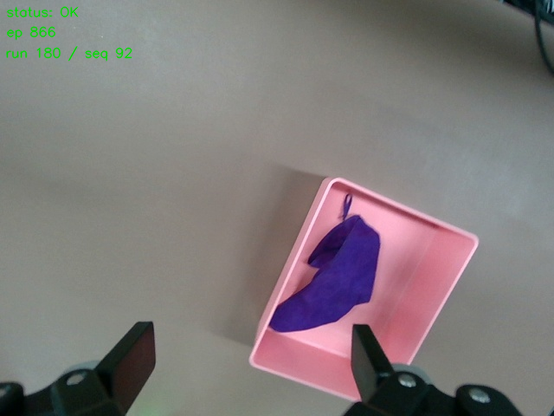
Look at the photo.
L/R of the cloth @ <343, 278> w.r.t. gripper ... Right.
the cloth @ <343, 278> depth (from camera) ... 560 millimeters.
